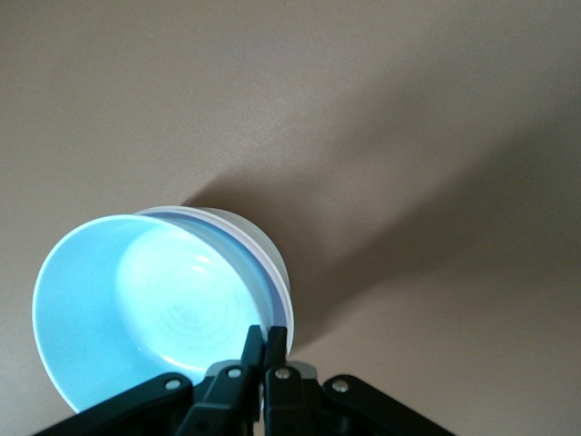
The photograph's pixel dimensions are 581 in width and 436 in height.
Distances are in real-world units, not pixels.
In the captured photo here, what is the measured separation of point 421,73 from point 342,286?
0.12 m

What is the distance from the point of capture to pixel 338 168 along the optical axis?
19.4 centimetres

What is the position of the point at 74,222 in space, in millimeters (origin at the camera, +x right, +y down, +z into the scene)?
(-146, 2, 233)

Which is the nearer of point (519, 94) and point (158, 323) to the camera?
point (519, 94)

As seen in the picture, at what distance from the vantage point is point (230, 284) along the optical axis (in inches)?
7.62

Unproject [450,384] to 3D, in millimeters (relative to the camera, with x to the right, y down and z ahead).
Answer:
(95, 100, 210)

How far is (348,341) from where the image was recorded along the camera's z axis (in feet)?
0.71

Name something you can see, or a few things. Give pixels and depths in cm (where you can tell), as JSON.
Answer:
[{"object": "white outer wall", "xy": [270, 252]}, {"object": "blue bowl", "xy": [153, 299], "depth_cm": 20.1}]

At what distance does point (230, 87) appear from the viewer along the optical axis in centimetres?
19.5

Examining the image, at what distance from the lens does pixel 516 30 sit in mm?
164

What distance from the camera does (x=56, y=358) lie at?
16.6 centimetres

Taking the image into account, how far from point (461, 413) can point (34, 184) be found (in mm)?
312

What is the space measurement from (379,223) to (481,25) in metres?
0.11

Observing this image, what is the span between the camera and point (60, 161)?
0.739ft

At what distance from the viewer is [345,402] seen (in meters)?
0.10

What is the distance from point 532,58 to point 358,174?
98mm

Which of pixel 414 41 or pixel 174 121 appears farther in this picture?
pixel 174 121

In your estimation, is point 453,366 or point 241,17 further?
point 453,366
